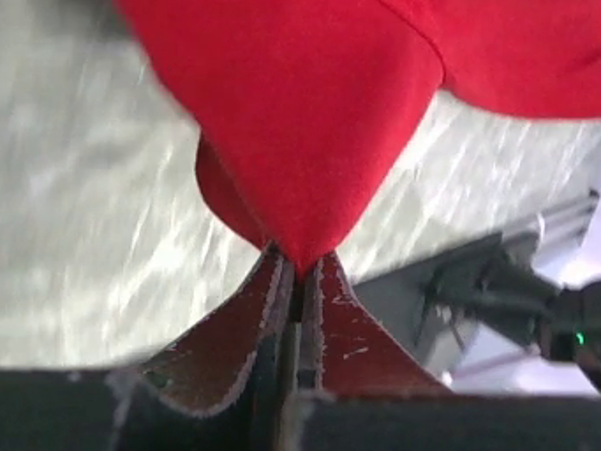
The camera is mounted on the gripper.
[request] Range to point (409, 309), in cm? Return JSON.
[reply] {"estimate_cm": 51.7}
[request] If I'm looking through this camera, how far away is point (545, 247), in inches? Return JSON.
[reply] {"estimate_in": 28.8}
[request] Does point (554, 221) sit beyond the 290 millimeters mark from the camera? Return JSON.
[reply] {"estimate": true}
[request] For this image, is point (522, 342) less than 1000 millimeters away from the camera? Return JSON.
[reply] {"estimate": true}
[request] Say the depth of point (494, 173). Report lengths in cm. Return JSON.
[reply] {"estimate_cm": 53.6}
